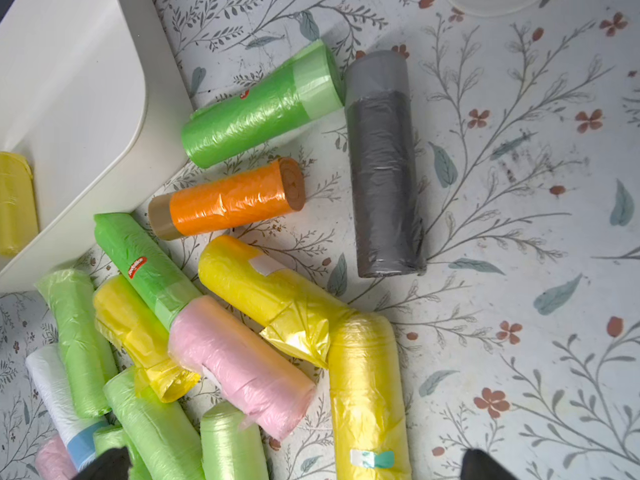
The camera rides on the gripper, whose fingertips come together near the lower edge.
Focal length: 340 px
Question: Advance the TCP 200 mm along its approach direction: would it remain short of the flowery table cloth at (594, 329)? (yes/no)
Answer: no

Question: how much to nudge the hand left or right for the yellow roll at (127, 323)
Give it in mm.
Answer: left 167

Question: left/right + up/down from the gripper axis to the dark grey roll at (388, 221)
Give it in mm.
Answer: right 59, up 18

Question: gripper has to go left to reach the flowery table cloth? (yes/no)
Answer: no

Question: Would the gripper still be short of the yellow roll at (127, 323) after advancing 500 mm in the direction it points? (yes/no)
Answer: no

Question: What's the distance from my viewpoint to the dark grey roll at (388, 221), in mm?
Answer: 227

